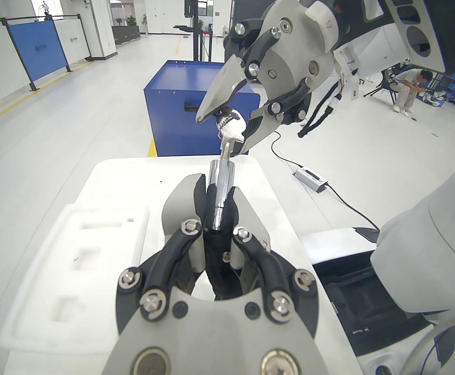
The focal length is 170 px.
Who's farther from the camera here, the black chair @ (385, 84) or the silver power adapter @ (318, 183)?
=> The black chair.
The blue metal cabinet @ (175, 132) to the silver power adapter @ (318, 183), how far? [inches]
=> 51.9 inches.
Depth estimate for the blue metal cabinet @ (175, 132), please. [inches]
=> 26.0 inches.
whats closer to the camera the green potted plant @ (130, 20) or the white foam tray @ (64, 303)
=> The white foam tray.
